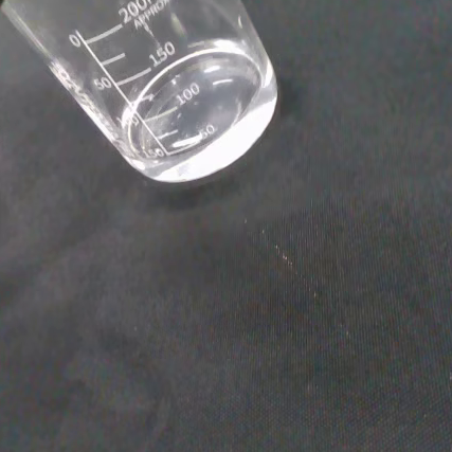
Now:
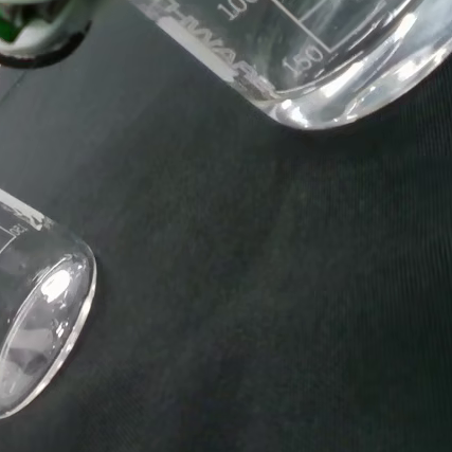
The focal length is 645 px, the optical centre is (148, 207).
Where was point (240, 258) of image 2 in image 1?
[103, 210]
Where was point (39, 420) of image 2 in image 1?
out of view
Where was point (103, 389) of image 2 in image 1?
[0, 270]
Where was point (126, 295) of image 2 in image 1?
[17, 215]
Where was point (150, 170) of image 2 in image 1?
[37, 129]
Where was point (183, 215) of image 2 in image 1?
[64, 171]
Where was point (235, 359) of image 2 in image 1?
[95, 265]
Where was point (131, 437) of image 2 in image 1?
[23, 300]
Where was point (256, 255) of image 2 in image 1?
[114, 211]
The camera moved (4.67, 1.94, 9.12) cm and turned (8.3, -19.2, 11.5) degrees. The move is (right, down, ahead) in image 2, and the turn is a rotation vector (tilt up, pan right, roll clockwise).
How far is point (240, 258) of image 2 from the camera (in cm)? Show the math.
Match in image 1: (103, 210)
Lens distortion: small
With the camera's turn undone = (103, 210) rotated by (-8.3, 19.2, -11.5) degrees = (334, 293)
Shift in x = 334 - 240 = 94 px
Pixels from centre = 334 - 148 = 186 px
Depth = (focal length · move right - pixels from centre · move ahead) / shift = (645 · 4.67 - 186 · 9.12) / 94 = (3012.15 - 1696.32) / 94 = 1315.83 / 94 = 14.0 cm
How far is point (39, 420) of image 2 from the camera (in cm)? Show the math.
Match in image 1: out of view, so can't triangulate
Depth ≈ 17.0 cm
